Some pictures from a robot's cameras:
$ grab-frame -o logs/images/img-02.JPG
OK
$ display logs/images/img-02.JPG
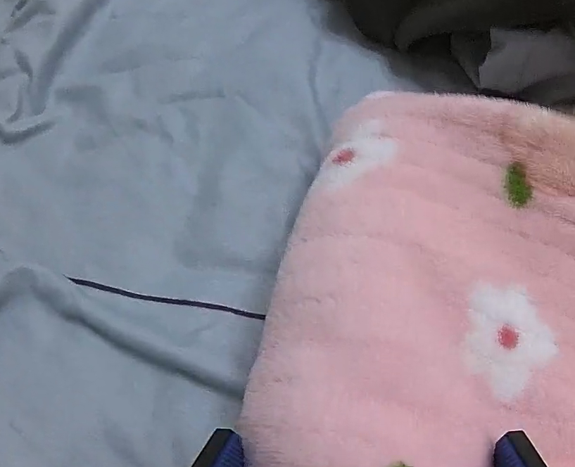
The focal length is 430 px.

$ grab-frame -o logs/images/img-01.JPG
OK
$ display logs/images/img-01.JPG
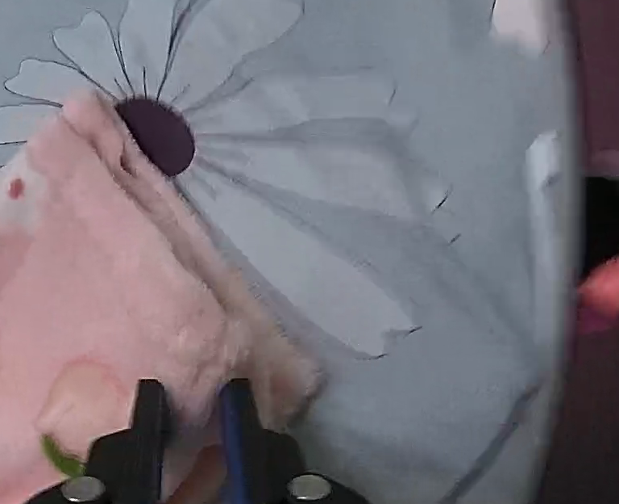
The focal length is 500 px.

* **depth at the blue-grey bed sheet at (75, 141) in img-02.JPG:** 251 millimeters
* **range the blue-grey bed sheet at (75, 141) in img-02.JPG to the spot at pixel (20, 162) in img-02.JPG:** 41 millimeters
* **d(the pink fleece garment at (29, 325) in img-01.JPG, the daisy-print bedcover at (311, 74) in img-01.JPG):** 148 millimeters
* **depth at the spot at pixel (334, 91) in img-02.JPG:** 265 millimeters
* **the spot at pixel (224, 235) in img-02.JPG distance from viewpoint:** 217 millimeters
